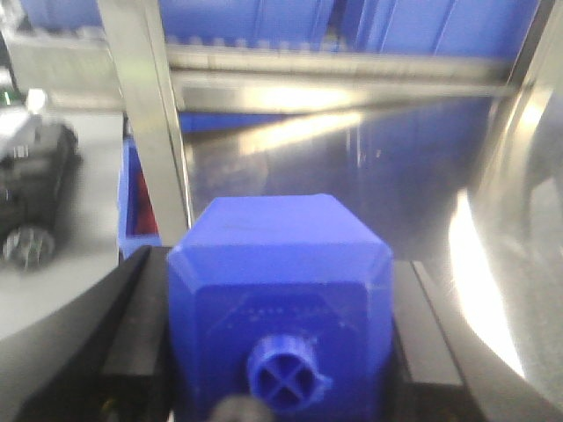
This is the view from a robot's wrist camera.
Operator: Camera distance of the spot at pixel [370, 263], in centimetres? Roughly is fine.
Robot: The camera is 7 centimetres from the spot at pixel [370, 263].
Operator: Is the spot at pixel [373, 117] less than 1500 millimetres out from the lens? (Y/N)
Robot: Y
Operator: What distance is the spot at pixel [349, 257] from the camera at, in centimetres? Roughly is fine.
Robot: Approximately 8 centimetres.
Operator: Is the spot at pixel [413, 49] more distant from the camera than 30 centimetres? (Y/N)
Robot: Y
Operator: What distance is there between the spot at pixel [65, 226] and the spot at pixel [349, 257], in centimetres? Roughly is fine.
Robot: About 152 centimetres apart.
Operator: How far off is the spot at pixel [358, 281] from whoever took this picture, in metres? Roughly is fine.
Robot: It's 0.07 metres away.
